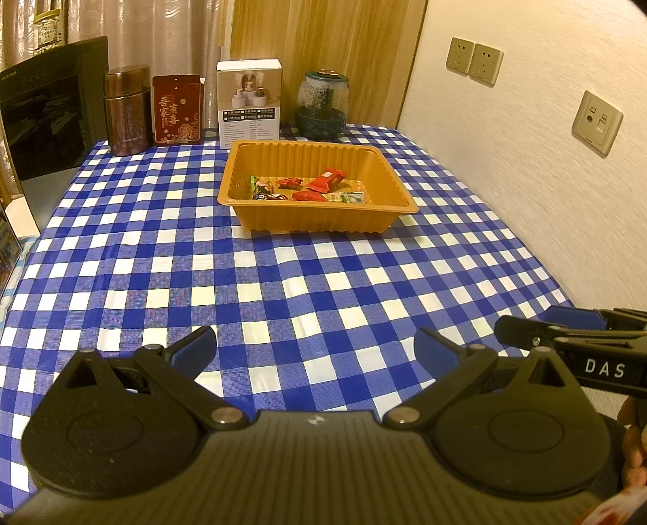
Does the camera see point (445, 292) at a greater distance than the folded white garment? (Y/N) I can't spot any folded white garment.
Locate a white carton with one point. (249, 101)
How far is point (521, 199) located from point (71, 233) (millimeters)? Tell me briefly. My estimate is 820 mm.
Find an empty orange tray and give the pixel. I don't see the empty orange tray anywhere in the frame.
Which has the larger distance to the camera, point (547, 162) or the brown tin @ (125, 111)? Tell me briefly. Looks like the brown tin @ (125, 111).
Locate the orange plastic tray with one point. (316, 220)
